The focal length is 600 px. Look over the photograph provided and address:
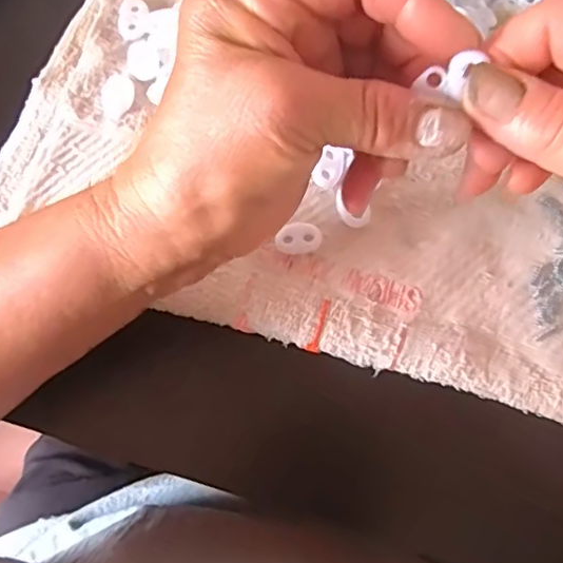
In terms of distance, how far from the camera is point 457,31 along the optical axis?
0.187 metres

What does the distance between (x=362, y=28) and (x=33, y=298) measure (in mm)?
147

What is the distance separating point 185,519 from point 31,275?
0.203 metres

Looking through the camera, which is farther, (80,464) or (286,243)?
(80,464)

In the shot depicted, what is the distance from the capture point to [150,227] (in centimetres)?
19.8

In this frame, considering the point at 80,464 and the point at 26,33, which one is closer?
the point at 26,33

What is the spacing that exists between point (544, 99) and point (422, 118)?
0.037 meters

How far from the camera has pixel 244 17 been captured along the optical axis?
0.182 metres

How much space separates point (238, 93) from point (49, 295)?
3.81 inches

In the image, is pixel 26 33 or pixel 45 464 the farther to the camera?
pixel 45 464

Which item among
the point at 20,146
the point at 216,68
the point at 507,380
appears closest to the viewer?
the point at 216,68

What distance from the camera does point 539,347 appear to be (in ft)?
0.914

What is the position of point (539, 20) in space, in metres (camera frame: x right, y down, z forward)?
(0.078, -0.079, 0.176)

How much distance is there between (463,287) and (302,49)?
0.146 m

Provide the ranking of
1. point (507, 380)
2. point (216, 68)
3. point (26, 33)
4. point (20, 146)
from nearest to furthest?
point (216, 68)
point (507, 380)
point (20, 146)
point (26, 33)

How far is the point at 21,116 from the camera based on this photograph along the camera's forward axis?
0.313 m

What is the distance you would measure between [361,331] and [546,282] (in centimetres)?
9.4

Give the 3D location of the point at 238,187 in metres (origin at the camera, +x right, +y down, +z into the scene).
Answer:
(-0.013, -0.029, 0.187)

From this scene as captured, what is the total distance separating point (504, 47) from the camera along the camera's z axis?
188 millimetres

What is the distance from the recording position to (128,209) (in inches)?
7.93

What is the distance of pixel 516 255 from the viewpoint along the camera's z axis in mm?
291

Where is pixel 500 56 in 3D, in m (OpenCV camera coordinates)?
(0.071, -0.073, 0.189)

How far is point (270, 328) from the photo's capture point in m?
0.280
